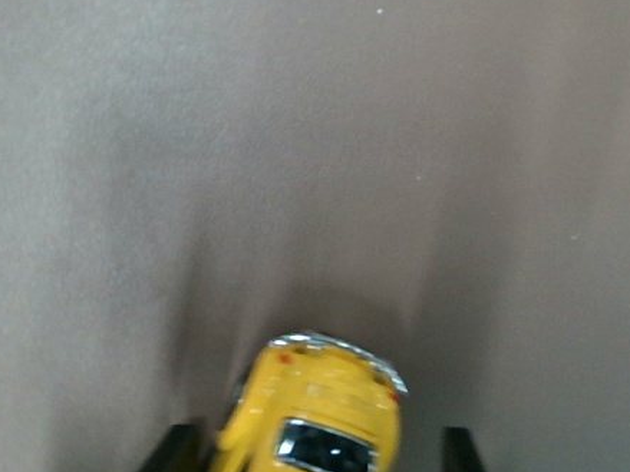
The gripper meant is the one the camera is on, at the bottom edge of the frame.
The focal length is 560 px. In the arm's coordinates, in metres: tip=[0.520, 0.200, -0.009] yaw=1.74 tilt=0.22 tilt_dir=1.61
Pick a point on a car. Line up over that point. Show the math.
Car: at (306, 442)
Where the gripper would land: (322, 450)
Error right in the picture: about -0.008 m
Error up in the picture: about 0.020 m
Picture right, in the arm's axes = (cos(yaw), sin(yaw)) = (cos(1.74), sin(1.74)) = (-0.168, 0.986)
Picture up, in the arm's axes = (-sin(yaw), cos(yaw)) = (-0.986, -0.168)
Move = error right * picture right + error up * picture up = -0.008 * (-0.168, 0.986) + 0.020 * (-0.986, -0.168) = (-0.018, -0.011) m
Target = tip + move = (0.520, 0.200) + (-0.018, -0.011) = (0.502, 0.189) m
Distance to move = sqrt((-0.018)^2 + (-0.011)^2) = 0.021 m
Lined up to begin with (within 0.02 m)? 0.021 >= 0.02, so no
